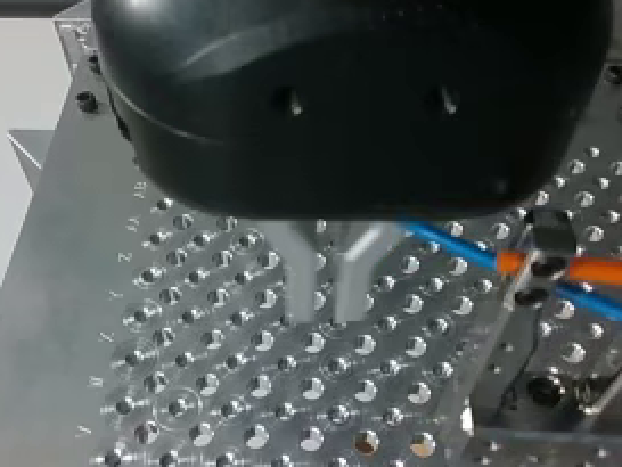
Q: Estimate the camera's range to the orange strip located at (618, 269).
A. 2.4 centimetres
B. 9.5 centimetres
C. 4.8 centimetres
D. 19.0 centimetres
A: B. 9.5 centimetres
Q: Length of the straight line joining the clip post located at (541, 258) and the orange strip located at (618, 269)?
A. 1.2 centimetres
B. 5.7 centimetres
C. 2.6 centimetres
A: A. 1.2 centimetres
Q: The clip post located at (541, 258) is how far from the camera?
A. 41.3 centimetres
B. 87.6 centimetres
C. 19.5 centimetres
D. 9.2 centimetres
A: D. 9.2 centimetres
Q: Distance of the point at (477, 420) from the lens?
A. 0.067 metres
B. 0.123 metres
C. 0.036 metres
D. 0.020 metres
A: B. 0.123 metres
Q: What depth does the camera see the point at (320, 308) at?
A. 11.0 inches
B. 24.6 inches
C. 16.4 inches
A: A. 11.0 inches
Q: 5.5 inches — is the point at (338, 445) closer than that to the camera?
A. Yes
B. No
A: B. No
